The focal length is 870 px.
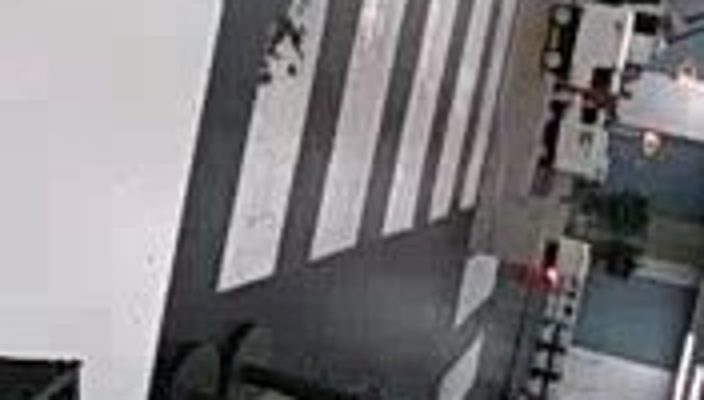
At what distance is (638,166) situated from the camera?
1352.9 cm

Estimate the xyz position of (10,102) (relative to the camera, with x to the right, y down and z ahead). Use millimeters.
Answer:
(-178, -52, 460)

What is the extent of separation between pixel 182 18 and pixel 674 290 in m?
13.909

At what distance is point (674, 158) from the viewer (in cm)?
1339.6

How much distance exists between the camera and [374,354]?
4.586m

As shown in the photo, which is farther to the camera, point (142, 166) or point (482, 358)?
point (482, 358)

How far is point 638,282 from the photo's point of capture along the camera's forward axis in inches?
534.48

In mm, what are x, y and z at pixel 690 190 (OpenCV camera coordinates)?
(5290, -165, 13352)

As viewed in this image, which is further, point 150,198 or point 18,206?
point 150,198

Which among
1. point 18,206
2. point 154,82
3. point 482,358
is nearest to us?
point 18,206

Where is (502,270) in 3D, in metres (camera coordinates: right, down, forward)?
(1.523, 0.694, 8.810)

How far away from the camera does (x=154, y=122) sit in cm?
59.6

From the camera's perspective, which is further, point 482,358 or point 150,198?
point 482,358

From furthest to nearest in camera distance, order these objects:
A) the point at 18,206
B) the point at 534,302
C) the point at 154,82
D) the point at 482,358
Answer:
the point at 534,302, the point at 482,358, the point at 154,82, the point at 18,206

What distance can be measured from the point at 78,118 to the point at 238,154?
77.84 inches

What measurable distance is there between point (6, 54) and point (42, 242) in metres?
0.118

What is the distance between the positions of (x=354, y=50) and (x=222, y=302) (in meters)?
1.074

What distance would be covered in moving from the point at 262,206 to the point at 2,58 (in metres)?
2.304

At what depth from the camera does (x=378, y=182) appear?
3868 mm

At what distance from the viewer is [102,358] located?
23.93 inches

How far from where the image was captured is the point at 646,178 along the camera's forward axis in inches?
531.51

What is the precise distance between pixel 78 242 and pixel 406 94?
11.380 ft

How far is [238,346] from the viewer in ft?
9.167
